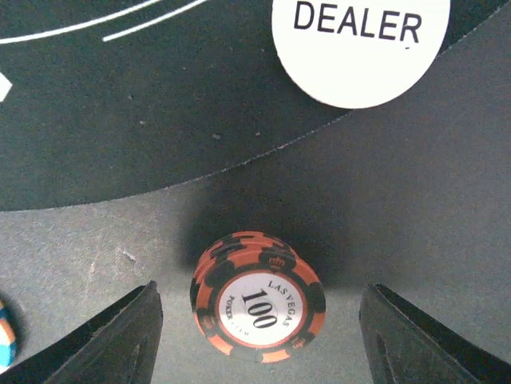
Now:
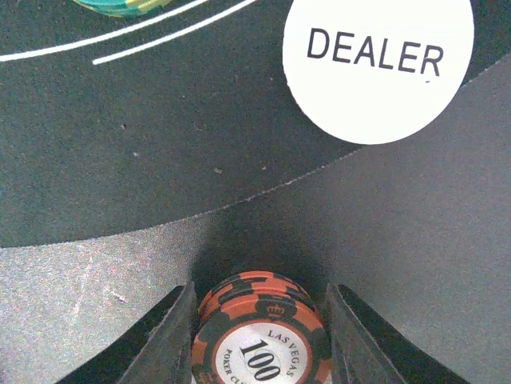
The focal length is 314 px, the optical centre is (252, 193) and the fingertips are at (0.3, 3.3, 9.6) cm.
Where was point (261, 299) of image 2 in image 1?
[264, 251]
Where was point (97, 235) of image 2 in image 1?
[109, 198]
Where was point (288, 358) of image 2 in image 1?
[285, 308]
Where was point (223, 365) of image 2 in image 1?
[226, 310]
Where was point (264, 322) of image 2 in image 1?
[266, 272]
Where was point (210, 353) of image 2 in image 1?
[214, 298]
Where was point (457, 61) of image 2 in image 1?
[434, 27]
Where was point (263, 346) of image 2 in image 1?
[263, 296]
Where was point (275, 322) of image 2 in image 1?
[275, 273]
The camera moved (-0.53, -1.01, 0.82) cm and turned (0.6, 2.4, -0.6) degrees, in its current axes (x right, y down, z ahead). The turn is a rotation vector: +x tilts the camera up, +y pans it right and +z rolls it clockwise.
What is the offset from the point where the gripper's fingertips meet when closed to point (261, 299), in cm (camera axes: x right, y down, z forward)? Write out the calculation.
Same point in image 1: (264, 251)
Lens distortion: small
Without the rotation = (264, 251) rotated by (-0.6, -2.4, 0.6) degrees = (250, 254)
Parallax in y = 254 - 299 = -45 px
Pixels from centre = 254 - 193 = 61 px
Depth = (focal length · move down - pixels from centre · move ahead) / parallax = (314 · (-1.01) - 61 · 0.82) / (-45) = (-317.14 - 50.02) / (-45) = -367.16 / (-45) = 8.2 cm
Right of the camera = (x - centre x) · depth / focal length = (261 - 252) · 8.2 / 314 = 0.2 cm
Down from the camera = (y - centre y) · depth / focal length = (299 - 193) · 8.2 / 314 = 2.8 cm
From the fingertips = (right, down, depth) - fingertips = (0.2, 2.8, 8.2) - (0.3, 3.3, 9.6) = (-0.1, -0.5, -1.4) cm
Between the fingers? maybe
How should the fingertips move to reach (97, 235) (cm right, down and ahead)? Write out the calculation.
Same point in image 1: (109, 198)
Lens distortion: small
Without the rotation = (109, 198) rotated by (-0.6, -2.4, 0.6) degrees = (93, 200)
Parallax in y = 200 - 235 = -35 px
Pixels from centre = 200 - 193 = 7 px
Depth = (focal length · move down - pixels from centre · move ahead) / parallax = (314 · (-1.01) - 7 · 0.82) / (-35) = (-317.14 - 5.74) / (-35) = -322.88 / (-35) = 9.2 cm
Right of the camera = (x - centre x) · depth / focal length = (97 - 252) · 9.2 / 314 = -4.5 cm
Down from the camera = (y - centre y) · depth / focal length = (235 - 193) · 9.2 / 314 = 1.2 cm
From the fingertips = (right, down, depth) - fingertips = (-4.5, 1.2, 9.2) - (0.3, 3.3, 9.6) = (-4.8, -2.1, -0.4) cm
Between the fingers? no
